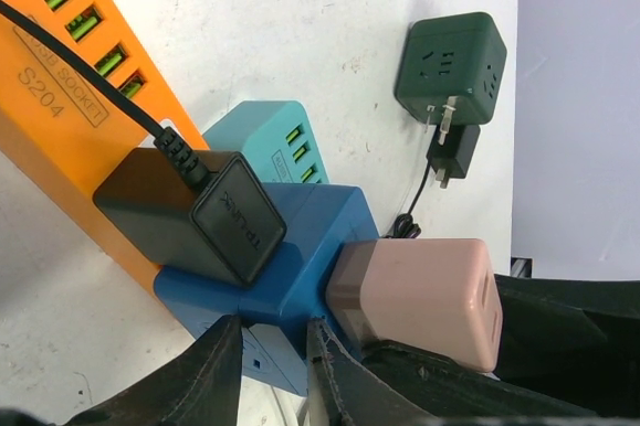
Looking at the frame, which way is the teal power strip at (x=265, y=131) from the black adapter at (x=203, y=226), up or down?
Up.
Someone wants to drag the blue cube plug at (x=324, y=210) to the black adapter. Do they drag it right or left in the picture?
Left.
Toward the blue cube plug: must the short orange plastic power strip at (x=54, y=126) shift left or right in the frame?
Right.
